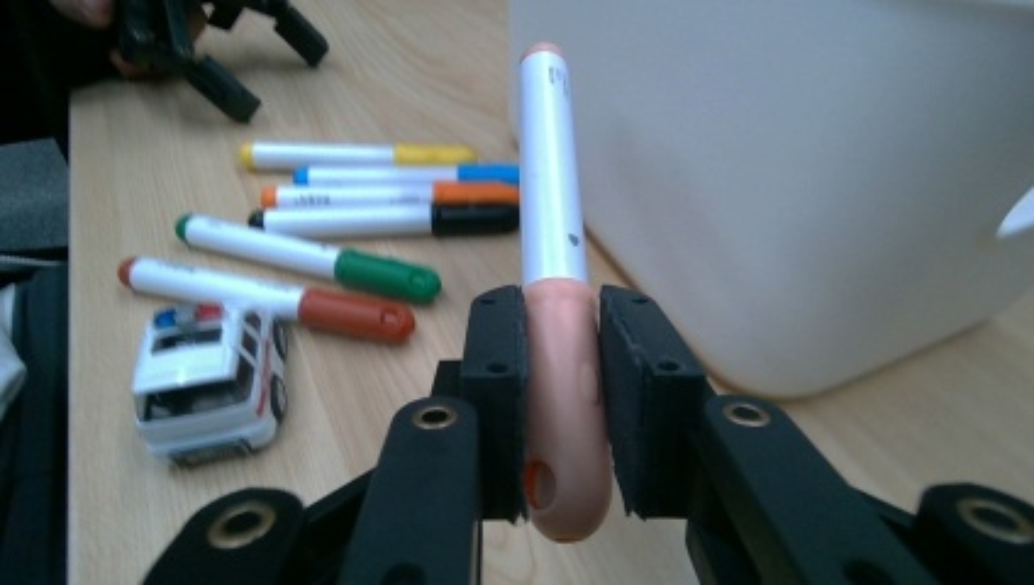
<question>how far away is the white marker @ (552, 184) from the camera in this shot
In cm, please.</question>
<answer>Somewhere near 13.2 cm.</answer>
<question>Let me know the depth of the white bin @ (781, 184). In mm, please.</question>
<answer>Roughly 150 mm from the viewpoint.</answer>
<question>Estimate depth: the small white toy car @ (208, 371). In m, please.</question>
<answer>I'd estimate 0.163 m.</answer>
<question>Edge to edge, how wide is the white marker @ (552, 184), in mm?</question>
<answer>Somewhere near 14 mm.</answer>
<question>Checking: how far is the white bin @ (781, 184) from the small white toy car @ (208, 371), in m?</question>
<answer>Straight line: 0.180 m.</answer>
